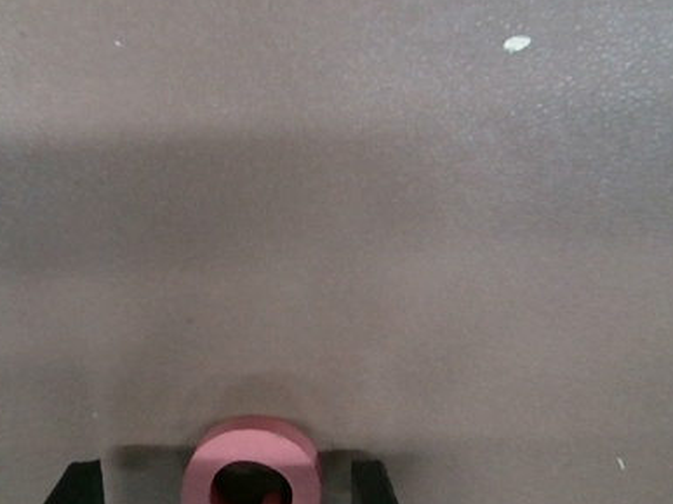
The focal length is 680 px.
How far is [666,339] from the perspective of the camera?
156mm

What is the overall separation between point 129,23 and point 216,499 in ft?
0.358

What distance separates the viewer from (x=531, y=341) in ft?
0.509

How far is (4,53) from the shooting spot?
0.139 m

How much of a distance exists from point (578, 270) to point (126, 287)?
10.0 centimetres

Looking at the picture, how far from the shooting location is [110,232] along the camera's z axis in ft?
0.483

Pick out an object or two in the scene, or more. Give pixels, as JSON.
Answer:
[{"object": "pinkish-red ring-shaped letter", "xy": [254, 494]}]

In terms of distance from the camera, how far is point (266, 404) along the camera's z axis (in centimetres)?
15.6

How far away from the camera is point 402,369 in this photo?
0.155m

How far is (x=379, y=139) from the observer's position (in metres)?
0.146

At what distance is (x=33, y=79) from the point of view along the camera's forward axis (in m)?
0.140

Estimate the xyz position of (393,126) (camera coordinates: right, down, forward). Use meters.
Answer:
(0.012, -0.027, 0.146)

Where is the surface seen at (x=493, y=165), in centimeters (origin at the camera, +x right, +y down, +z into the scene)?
(3.3, -1.9, 14.8)

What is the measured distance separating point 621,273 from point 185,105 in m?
0.102

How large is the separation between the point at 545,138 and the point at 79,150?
101 millimetres
